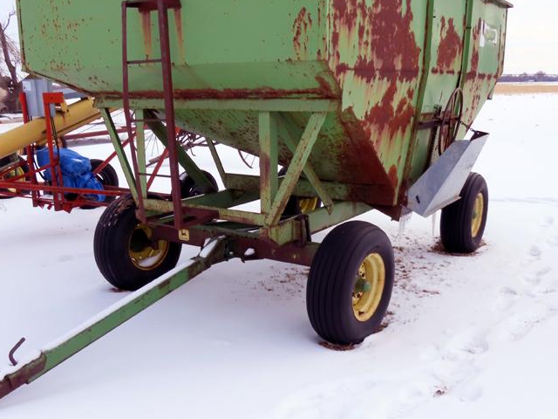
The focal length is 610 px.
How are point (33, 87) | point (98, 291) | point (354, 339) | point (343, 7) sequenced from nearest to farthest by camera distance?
point (343, 7) → point (354, 339) → point (98, 291) → point (33, 87)

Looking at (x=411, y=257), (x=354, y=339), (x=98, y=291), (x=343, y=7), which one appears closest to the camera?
(x=343, y=7)

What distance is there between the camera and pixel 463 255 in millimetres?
5247

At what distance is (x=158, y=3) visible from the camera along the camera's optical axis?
121 inches

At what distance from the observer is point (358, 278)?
11.7 feet

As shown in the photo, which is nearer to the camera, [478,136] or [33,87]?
[478,136]

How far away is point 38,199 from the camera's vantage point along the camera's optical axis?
18.7 feet

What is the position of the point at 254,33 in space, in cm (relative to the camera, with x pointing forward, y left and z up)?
(295, 12, 84)

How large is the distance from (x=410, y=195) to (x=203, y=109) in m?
1.47

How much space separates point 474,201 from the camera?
5.20 metres

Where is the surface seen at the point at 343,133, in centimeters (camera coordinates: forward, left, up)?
(342, -36, 42)

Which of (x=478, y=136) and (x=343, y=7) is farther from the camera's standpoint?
(x=478, y=136)

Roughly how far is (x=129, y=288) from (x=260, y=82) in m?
1.97

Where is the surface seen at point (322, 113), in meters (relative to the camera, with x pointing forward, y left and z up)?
(3.08, -0.22, 0.48)

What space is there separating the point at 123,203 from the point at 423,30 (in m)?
2.33

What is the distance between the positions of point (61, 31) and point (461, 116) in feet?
9.81

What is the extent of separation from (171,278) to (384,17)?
5.97 feet

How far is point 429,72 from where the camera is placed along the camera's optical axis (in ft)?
12.8

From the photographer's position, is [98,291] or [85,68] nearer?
[85,68]

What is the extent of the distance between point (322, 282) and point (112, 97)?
188 cm

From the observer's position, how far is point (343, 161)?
3801 mm

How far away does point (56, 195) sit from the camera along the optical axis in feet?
18.2

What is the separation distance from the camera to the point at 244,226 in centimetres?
418
